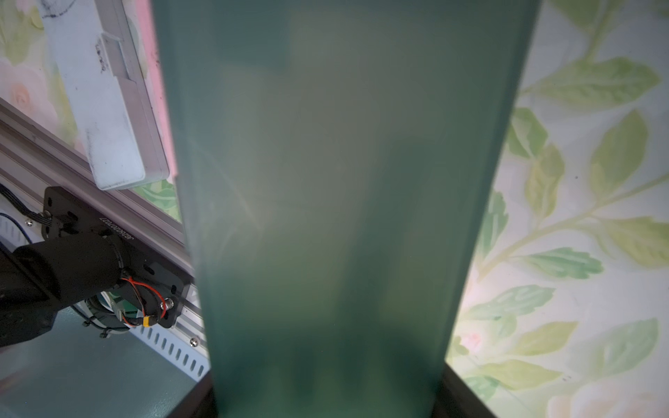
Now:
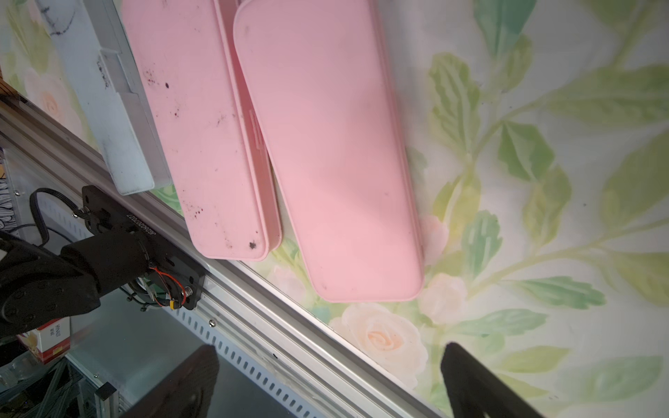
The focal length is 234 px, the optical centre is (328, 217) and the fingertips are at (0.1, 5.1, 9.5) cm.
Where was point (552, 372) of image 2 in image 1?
[563, 350]
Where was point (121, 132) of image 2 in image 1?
[113, 118]
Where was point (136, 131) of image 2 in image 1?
[131, 118]
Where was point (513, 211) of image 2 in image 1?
[516, 187]
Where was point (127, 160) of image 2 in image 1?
[115, 149]
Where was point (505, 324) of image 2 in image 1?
[515, 303]
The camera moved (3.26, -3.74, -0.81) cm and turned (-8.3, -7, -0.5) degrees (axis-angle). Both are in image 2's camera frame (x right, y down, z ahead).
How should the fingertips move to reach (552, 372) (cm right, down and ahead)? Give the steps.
Same point in image 1: (563, 350)
Lens distortion: small
Corrected for the turn = (563, 350) rotated by (8.3, 7, 0.5) degrees = (606, 325)
Shift in x = 606 - 552 = 54 px
Pixels from centre = 606 - 328 = 278 px
Depth = (focal length × move right - pixels from centre × move ahead) / shift = (234 × 3.26 - 278 × (-0.81)) / 54 = (762.84 - (-225.18)) / 54 = 988.02 / 54 = 18.3 cm
Right of the camera ≈ 17.6 cm
Down from the camera ≈ 11.3 cm
From the fingertips = (right, down, depth) - fingertips = (17.6, 11.3, 18.3) - (0.1, 5.1, 9.5) = (17.5, 6.2, 8.8) cm
Between the fingers? no
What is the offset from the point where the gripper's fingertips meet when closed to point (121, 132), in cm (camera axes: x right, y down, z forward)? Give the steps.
Same point in image 1: (113, 118)
Lens distortion: small
Corrected for the turn = (113, 118) rotated by (8.3, 7, 0.5) degrees = (149, 86)
Shift in y = 86 - 132 = -46 px
Pixels from centre = 86 - 217 = -131 px
Depth = (focal length × move down - pixels from centre × move ahead) / shift = (234 × (-3.74) - (-131) × (-0.81)) / (-46) = (-875.16 - 106.11) / (-46) = -981.27 / (-46) = 21.3 cm
Right of the camera ≈ -18.8 cm
Down from the camera ≈ -7.3 cm
From the fingertips = (right, down, depth) - fingertips = (-18.8, -7.3, 21.3) - (0.1, 5.1, 9.5) = (-18.9, -12.4, 11.8) cm
Between the fingers? no
